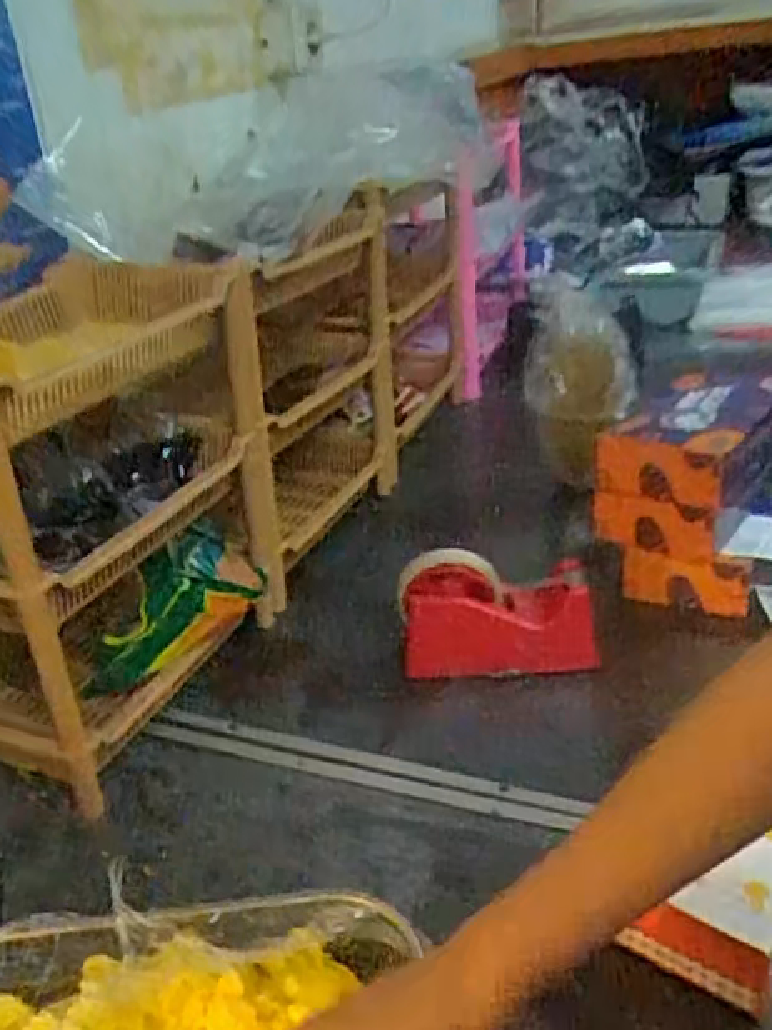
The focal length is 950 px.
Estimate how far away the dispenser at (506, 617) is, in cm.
79.0
